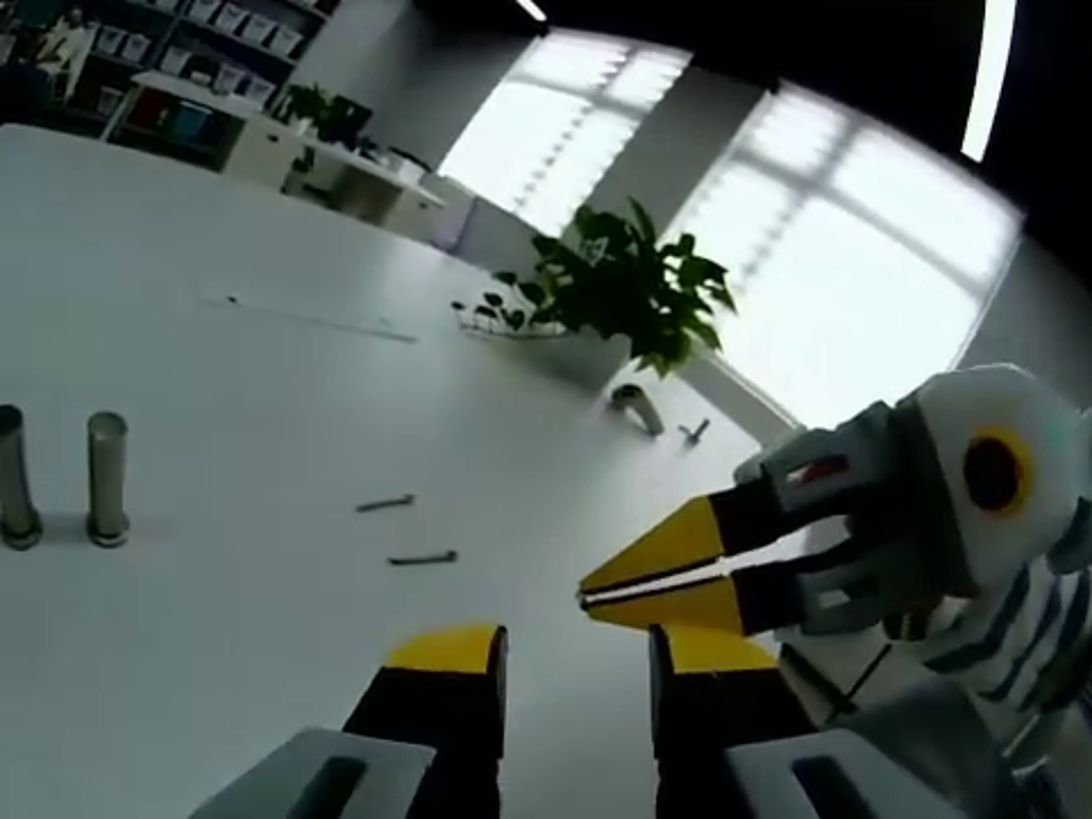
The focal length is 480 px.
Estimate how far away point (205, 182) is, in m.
0.591
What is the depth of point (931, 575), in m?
0.133
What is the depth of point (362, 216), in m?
2.971
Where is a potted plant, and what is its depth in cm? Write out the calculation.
Position in the image: (625, 291)
Edges: (539, 256), (717, 346)
Apparent span = √((717 − 539)² + (346 − 256)²) = 199 px
True span ≈ 36.9 cm
Distance from the camera = focal length × true span / apparent span = 480 × 36.9 / 199 = 89.0 cm
